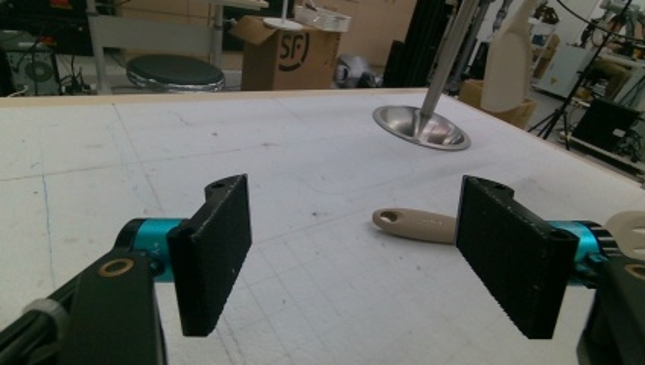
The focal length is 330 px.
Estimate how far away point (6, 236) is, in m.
0.194
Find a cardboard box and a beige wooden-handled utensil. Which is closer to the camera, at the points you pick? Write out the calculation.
Cardboard box: pixel (289, 57), depth ≈ 178.4 cm
Beige wooden-handled utensil: pixel (417, 224), depth ≈ 26.4 cm
Comparison: 26.4 < 178.4
Answer: beige wooden-handled utensil
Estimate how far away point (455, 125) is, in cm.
51.0
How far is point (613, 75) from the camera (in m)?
3.395
